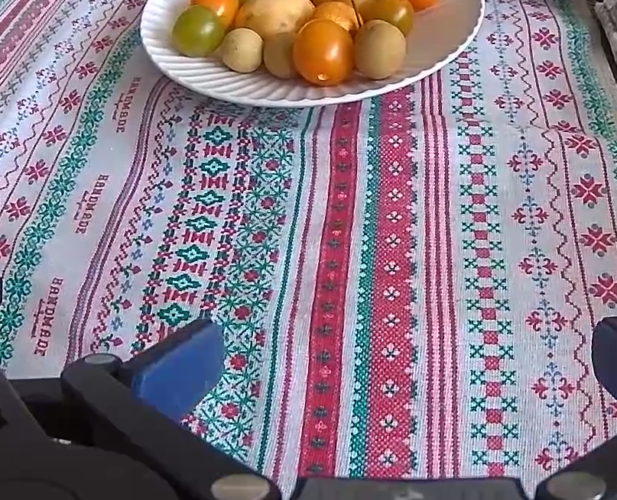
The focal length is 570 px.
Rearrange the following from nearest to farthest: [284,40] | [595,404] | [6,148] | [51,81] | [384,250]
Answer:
[595,404]
[384,250]
[284,40]
[6,148]
[51,81]

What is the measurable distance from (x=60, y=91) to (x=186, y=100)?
107mm

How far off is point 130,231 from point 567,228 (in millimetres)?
218

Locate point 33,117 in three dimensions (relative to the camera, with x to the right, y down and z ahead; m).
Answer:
(-0.185, -0.081, 0.339)

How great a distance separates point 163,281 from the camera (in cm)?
26.3

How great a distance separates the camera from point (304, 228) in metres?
0.274

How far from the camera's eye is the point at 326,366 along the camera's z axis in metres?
0.232

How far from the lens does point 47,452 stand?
0.064 m

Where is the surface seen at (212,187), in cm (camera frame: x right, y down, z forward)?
(-5.1, -3.2, 29.6)

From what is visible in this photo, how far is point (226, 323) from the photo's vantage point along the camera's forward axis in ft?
0.805

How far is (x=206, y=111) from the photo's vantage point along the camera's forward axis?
0.308 metres

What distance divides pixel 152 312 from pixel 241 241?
0.183 feet

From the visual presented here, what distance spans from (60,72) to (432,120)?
257mm

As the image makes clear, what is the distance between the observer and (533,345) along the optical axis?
0.224 m

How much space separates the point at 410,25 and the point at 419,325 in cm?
18.0

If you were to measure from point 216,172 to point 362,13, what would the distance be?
12.7cm

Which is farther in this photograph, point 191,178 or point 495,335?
point 191,178

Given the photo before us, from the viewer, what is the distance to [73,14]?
39.4 cm

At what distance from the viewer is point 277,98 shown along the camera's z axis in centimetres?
27.1

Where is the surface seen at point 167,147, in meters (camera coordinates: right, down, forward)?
(-0.079, -0.055, 0.306)

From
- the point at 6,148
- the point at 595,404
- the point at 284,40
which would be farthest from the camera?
the point at 6,148

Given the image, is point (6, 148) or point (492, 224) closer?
point (492, 224)

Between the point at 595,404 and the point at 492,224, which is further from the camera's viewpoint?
the point at 492,224
